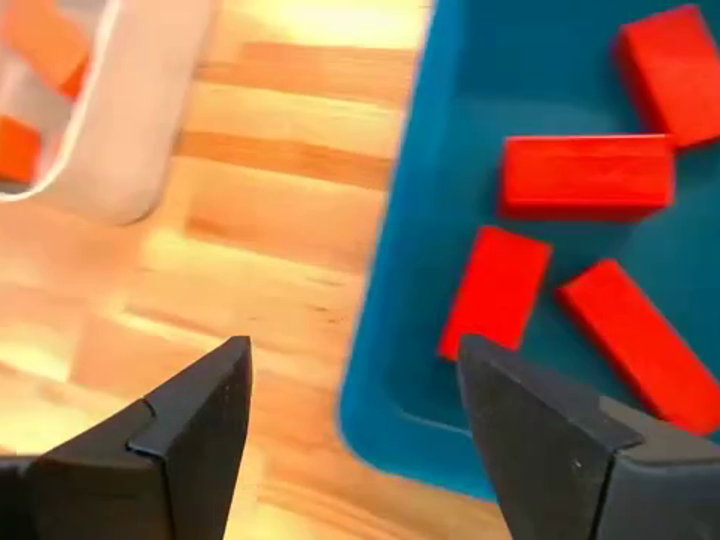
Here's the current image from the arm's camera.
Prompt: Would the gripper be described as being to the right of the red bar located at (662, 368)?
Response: No.

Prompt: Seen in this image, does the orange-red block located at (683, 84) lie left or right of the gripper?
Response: right

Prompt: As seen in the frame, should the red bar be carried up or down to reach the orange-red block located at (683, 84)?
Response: up

